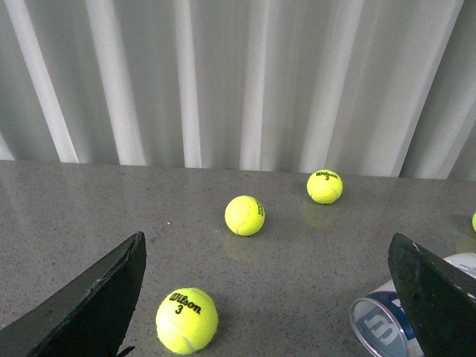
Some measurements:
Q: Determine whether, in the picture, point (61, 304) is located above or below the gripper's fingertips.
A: Point (61, 304) appears below the gripper's fingertips in the picture.
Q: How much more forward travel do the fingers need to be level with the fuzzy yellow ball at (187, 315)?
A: 118 millimeters forward.
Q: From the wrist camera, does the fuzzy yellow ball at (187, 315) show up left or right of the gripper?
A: Easy: left.
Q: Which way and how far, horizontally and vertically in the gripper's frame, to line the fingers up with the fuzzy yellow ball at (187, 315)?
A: It's 60 millimeters left and 202 millimeters down in the gripper's frame.
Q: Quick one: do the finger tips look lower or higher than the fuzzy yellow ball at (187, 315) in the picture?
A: In the picture, the finger tips appear higher than the fuzzy yellow ball at (187, 315).
